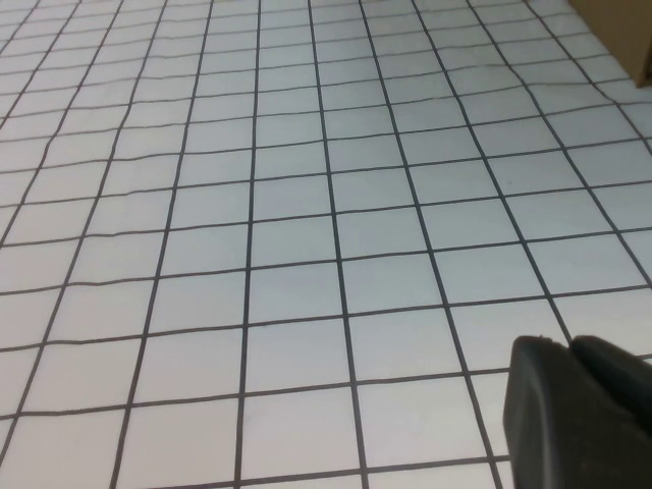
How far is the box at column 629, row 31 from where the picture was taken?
41.4cm

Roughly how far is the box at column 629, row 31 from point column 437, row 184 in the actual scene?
18.6cm

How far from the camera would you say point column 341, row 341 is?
27.4cm

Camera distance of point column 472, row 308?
28.1cm

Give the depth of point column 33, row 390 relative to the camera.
27.2cm

